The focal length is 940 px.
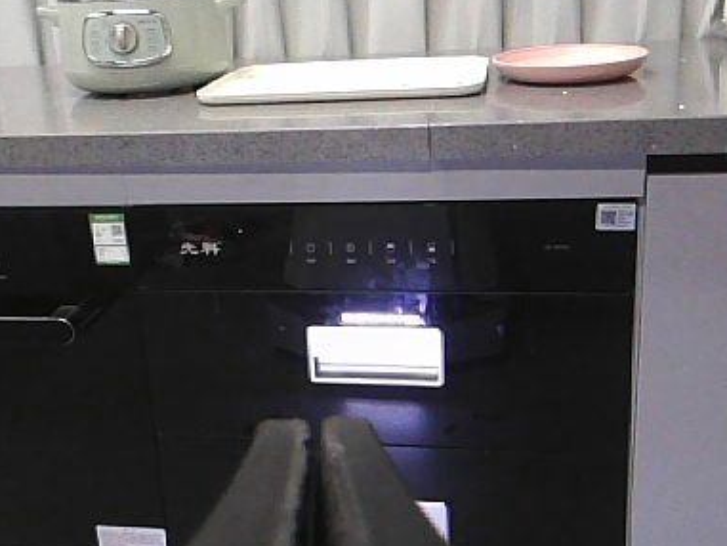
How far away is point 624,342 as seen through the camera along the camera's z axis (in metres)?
1.087

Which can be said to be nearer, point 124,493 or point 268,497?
point 268,497

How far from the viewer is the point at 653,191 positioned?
1018 mm

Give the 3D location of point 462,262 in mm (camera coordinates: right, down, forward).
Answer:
(112, -12, 1076)

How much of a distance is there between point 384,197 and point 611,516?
0.486 meters

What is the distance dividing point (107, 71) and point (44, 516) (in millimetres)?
638

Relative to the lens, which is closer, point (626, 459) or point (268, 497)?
point (268, 497)

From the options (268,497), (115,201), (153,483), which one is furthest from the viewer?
(153,483)

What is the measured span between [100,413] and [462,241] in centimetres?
53.1

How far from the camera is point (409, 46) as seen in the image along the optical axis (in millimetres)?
1647

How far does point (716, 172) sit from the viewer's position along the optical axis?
39.98 inches

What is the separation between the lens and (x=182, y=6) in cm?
136.9

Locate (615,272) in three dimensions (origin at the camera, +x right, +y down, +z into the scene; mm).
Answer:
(271, -1, 1037)

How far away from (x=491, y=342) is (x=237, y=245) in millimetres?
319

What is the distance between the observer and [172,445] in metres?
1.235

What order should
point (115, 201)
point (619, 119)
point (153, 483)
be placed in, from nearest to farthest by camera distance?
point (619, 119)
point (115, 201)
point (153, 483)

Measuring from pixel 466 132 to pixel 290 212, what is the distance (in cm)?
22.0

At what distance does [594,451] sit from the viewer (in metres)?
1.147

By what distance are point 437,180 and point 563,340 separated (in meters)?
0.239

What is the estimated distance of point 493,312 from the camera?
43.18 inches

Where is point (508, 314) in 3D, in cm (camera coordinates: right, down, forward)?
(16.6, 4.7, 109.6)

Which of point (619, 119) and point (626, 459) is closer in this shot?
point (619, 119)

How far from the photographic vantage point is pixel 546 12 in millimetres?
1425
